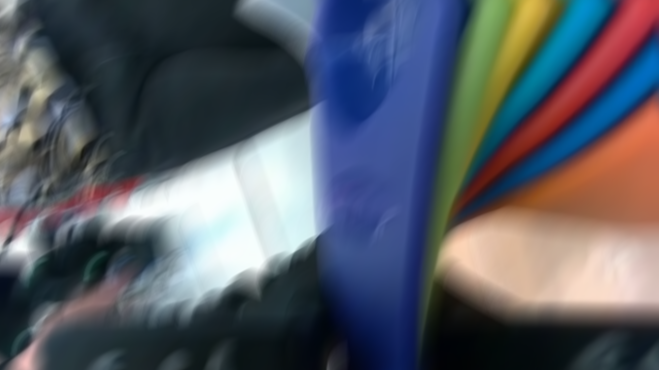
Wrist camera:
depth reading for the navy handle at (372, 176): 6 centimeters
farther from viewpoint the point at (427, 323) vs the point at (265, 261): the point at (265, 261)
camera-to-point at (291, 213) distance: 188 centimeters
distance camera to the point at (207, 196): 268 centimeters
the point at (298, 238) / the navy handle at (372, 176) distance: 189 centimeters
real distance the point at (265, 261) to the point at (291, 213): 59 centimeters
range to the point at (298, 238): 192 centimeters
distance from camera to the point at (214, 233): 280 centimeters
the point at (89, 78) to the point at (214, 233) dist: 240 centimeters
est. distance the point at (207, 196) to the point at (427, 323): 280 centimeters
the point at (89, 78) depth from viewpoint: 53 centimeters
